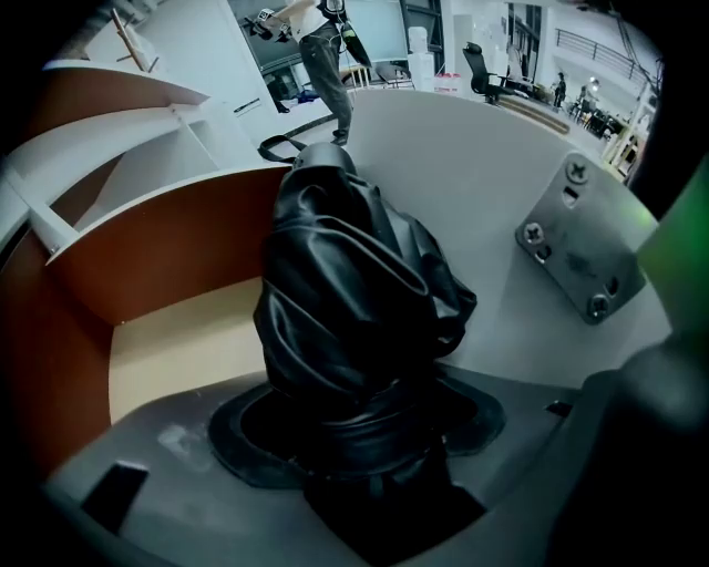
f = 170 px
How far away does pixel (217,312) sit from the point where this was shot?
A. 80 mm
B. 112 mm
B

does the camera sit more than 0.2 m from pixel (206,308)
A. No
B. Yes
A

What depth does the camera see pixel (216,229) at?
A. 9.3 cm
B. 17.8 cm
A

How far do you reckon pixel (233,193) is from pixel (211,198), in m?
0.014 m

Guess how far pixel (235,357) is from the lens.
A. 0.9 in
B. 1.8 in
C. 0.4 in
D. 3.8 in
D

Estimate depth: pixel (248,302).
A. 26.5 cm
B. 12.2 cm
B

